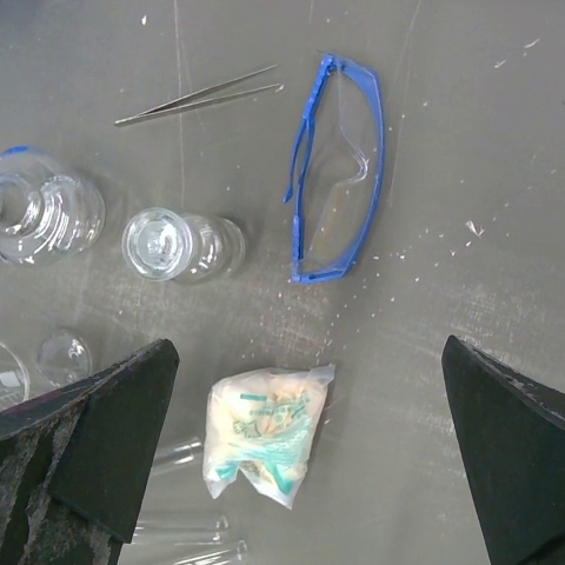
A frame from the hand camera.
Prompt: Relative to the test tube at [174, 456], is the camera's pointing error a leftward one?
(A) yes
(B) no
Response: (B)

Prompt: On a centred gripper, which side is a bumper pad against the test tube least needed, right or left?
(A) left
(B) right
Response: (B)

